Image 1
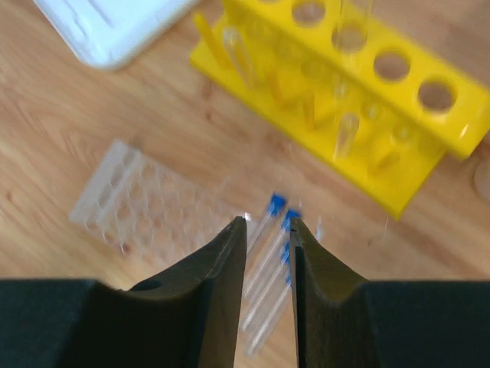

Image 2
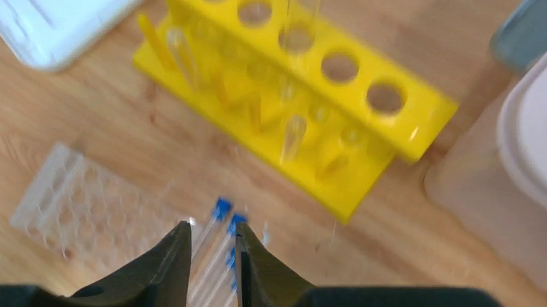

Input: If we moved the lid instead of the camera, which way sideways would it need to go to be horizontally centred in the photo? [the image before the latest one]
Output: Right
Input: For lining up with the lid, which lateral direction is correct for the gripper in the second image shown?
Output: Left
